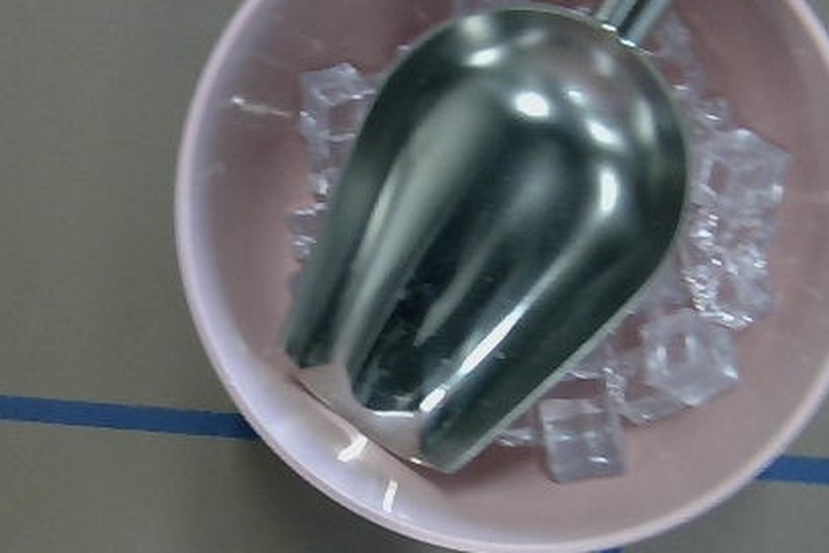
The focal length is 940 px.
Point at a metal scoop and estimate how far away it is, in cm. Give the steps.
Pixel: (505, 209)
Endpoints: (401, 61), (686, 183)
Size in pixels = sqrt((686 - 401)^2 + (183 - 61)^2) = 310 px
Real size: about 8.9 cm
Depth = focal length * real size / size in pixels = 940 * 8.9 / 310 = 27.0 cm
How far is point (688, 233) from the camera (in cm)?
31.5
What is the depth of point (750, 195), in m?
0.311
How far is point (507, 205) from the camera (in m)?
0.279
